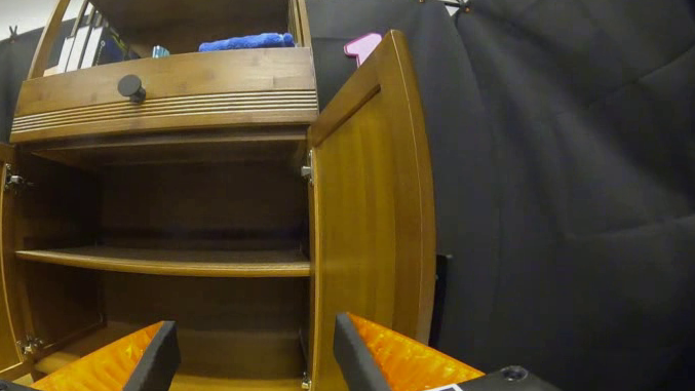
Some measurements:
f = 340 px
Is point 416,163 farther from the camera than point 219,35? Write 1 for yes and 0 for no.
0
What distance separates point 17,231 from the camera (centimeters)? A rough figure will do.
37 cm
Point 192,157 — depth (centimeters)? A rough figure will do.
58 cm
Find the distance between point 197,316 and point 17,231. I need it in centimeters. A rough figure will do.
51 cm
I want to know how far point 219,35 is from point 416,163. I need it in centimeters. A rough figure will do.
96 cm
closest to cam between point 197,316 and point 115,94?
Point 115,94
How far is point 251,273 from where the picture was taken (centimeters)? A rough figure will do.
45 cm
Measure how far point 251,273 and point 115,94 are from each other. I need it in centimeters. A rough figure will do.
40 cm
